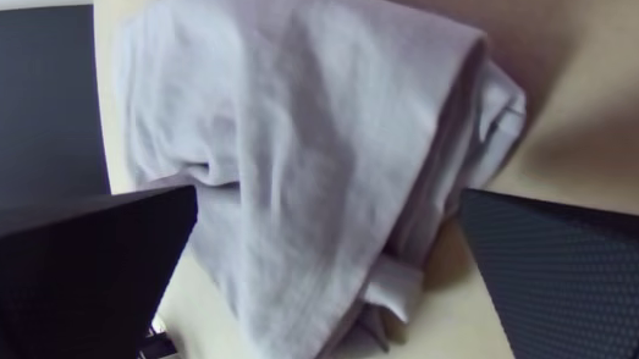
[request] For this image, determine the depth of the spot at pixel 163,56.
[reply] about 18.1 cm
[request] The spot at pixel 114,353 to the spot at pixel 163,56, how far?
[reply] about 14.6 cm
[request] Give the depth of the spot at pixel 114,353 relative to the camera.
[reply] about 7.3 cm
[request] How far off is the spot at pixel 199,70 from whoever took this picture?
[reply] about 16.3 cm
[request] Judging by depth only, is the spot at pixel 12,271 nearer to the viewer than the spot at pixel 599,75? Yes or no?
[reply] yes
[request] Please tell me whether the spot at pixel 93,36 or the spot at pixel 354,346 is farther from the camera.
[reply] the spot at pixel 93,36
